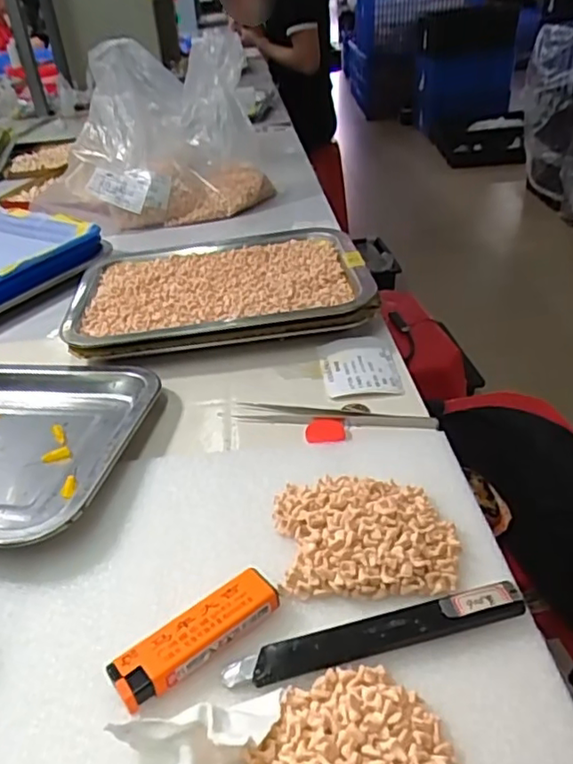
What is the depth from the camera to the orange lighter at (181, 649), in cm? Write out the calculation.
Opposite edges: (116, 691), (271, 584)
Actual size across the line of sight: about 8.5 cm
Size in pixels = sqrt((271 - 116)^2 + (691 - 584)^2) = 188 px
Focal length: about 600 px
Depth = focal length * actual size / size in pixels = 600 * 8.5 / 188 = 27.1 cm
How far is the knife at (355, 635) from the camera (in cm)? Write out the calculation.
Opposite edges: (221, 677), (522, 594)
Actual size across the line of sight: about 13.6 cm
Size in pixels = sqrt((522 - 221)^2 + (677 - 594)^2) = 312 px
Depth = focal length * actual size / size in pixels = 600 * 13.6 / 312 = 26.2 cm
